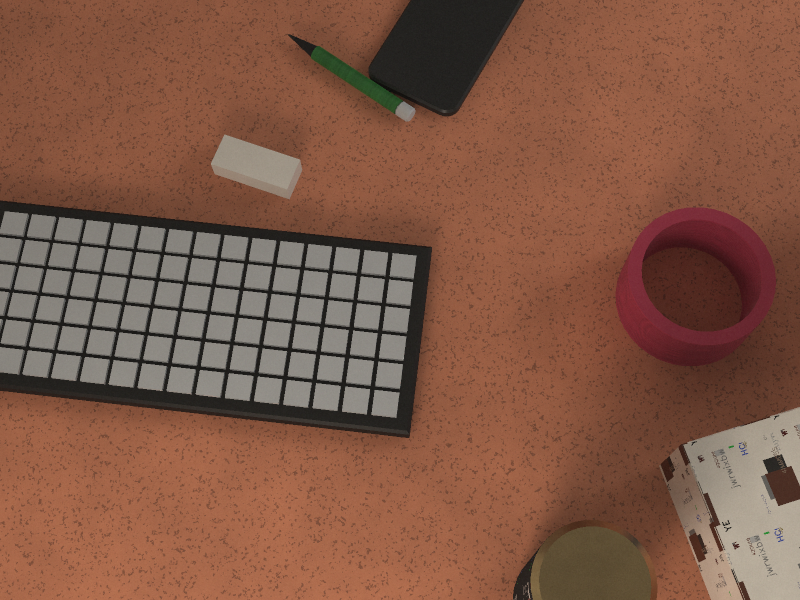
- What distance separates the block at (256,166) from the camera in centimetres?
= 79.4
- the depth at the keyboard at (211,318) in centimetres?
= 75.8
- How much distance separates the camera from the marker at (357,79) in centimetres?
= 82.2
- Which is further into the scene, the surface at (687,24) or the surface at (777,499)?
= surface at (687,24)
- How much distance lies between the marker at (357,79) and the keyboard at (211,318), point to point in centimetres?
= 20.4
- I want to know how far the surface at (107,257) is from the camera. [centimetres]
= 77.3
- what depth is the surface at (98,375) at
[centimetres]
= 74.6
